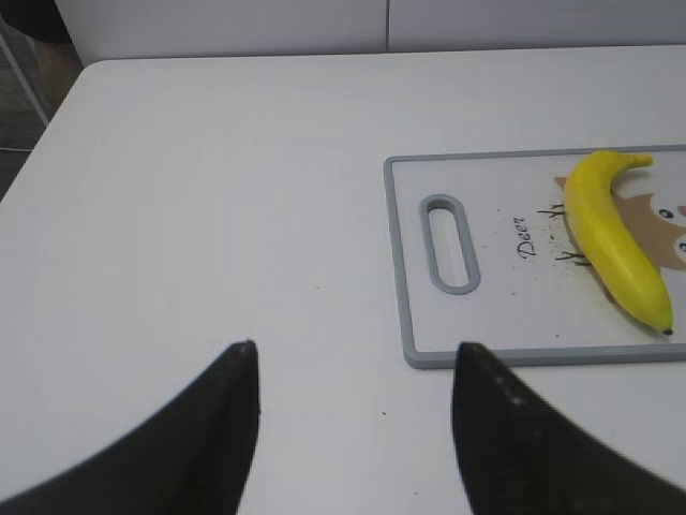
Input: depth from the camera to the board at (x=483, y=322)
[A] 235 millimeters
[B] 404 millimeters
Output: [B]
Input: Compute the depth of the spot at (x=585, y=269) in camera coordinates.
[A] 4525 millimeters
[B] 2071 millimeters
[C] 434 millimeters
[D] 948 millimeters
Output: [C]
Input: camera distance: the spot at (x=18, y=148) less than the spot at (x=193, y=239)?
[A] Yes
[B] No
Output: [B]
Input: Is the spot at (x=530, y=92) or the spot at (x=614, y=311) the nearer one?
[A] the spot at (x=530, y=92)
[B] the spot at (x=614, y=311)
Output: [B]
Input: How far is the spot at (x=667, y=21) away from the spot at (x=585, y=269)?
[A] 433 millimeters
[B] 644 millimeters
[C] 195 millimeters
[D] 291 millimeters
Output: [A]
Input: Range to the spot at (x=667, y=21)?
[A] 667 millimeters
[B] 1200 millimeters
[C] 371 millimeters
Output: [A]
